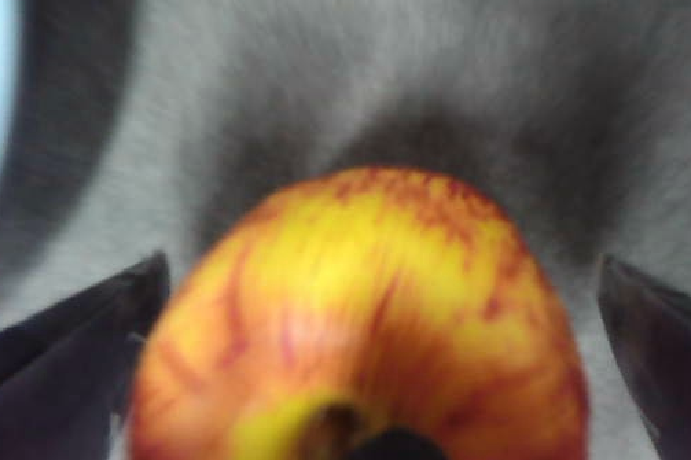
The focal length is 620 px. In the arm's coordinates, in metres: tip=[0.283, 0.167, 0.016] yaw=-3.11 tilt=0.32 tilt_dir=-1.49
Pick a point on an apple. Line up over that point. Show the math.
Apple: at (364, 334)
Where the gripper would land: (386, 271)
Error right in the image: about -0.002 m
Error up in the image: about 0.006 m, ignoring height (the point only appears below the landing spot because of the viewpoint)
Image right, in the arm's axes = (cos(yaw), sin(yaw)) = (cos(-3.11), sin(-3.11)) = (-1.000, -0.032)
Image up, in the arm's axes = (-sin(yaw), cos(yaw)) = (0.032, -1.000)
Move = error right * image right + error up * image up = -0.002 * (-1.000, -0.032) + 0.006 * (0.032, -1.000) = (0.002, -0.006) m
Target = tip + move = (0.283, 0.167) + (0.002, -0.006) = (0.285, 0.161) m
Distance to move = sqrt(0.002^2 + (-0.006)^2) = 0.006 m
Lined up before moving (within 0.02 m)? 0.006 < 0.02, so yes
